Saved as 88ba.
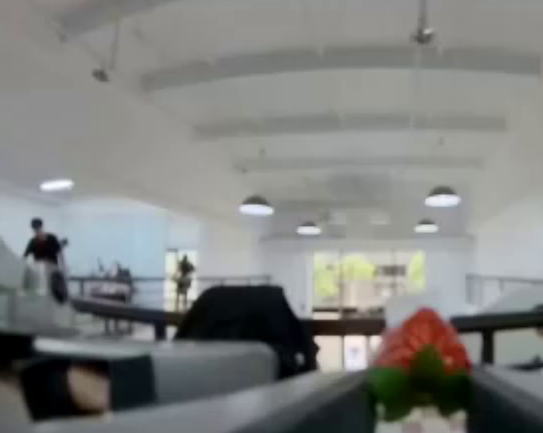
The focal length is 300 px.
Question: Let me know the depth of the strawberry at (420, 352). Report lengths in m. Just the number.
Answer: 0.08

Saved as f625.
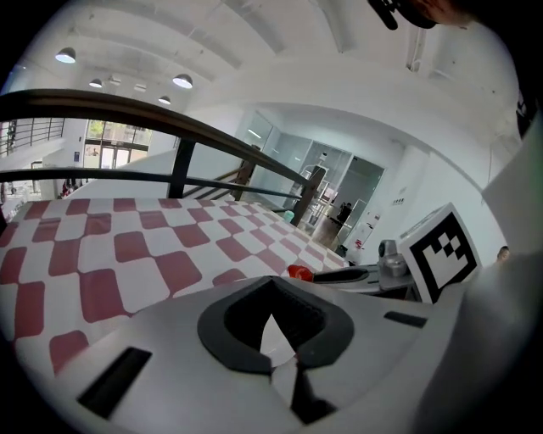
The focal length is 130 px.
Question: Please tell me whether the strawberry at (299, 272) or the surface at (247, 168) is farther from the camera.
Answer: surface at (247, 168)

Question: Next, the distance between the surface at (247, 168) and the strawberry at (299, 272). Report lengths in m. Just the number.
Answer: 2.48

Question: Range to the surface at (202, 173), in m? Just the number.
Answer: 1.85

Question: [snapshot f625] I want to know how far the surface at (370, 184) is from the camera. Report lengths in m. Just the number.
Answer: 2.77

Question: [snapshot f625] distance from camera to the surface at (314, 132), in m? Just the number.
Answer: 2.99

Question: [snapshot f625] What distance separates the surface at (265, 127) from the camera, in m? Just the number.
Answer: 3.37

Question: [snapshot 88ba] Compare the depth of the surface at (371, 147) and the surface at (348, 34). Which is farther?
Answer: surface at (371, 147)

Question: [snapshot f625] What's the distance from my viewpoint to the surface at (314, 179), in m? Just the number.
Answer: 1.59

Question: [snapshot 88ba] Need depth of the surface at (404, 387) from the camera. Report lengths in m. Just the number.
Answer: 0.08

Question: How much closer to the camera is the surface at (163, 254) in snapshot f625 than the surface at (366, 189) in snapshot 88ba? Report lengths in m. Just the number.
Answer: 5.79

